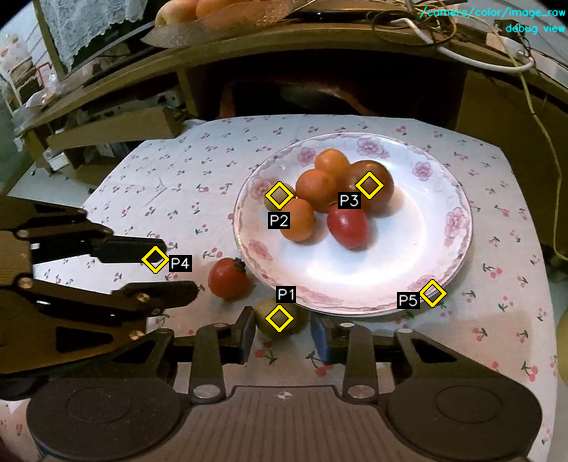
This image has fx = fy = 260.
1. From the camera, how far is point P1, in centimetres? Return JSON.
{"value_cm": 13.9}
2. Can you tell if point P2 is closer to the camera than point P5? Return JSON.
{"value": false}
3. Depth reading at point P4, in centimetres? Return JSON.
{"value_cm": 16.5}
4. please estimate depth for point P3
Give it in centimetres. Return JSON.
{"value_cm": 18.2}
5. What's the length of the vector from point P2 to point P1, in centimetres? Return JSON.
{"value_cm": 10.2}
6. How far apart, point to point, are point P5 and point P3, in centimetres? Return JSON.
{"value_cm": 9.0}
